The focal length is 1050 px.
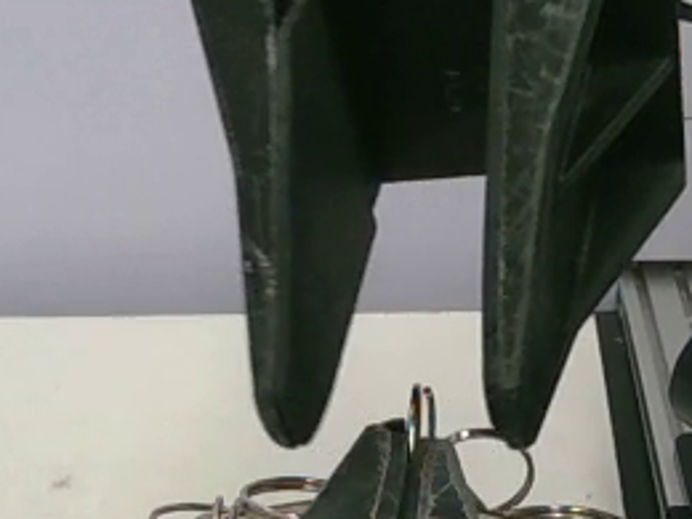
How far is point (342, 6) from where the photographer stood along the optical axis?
0.189 metres

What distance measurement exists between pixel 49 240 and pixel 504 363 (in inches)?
28.06

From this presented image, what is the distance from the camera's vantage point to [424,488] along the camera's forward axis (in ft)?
0.385

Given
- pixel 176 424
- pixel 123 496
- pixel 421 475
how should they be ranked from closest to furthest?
pixel 421 475 → pixel 123 496 → pixel 176 424

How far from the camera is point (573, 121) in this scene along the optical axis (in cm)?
15.0

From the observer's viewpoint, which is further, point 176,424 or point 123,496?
point 176,424

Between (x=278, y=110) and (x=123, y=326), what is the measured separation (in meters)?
0.619

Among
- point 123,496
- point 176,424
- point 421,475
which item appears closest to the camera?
point 421,475

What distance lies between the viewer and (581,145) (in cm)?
16.3

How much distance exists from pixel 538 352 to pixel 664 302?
61.9cm

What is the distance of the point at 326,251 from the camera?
172 millimetres

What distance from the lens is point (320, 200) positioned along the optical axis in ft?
0.565

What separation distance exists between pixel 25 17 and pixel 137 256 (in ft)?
0.610

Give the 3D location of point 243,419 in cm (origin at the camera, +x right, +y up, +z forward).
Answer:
(-6.2, -9.9, 64.8)

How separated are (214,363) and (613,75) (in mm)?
555

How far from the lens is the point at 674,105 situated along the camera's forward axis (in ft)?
0.609

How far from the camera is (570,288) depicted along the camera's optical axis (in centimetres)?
16.0

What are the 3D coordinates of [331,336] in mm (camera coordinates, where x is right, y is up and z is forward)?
(-2, -13, 171)

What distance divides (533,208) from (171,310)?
0.704m

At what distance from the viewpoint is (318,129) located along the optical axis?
0.173m

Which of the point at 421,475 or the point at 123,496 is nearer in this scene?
the point at 421,475

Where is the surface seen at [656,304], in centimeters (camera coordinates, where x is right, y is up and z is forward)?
(22.0, -3.2, 72.6)
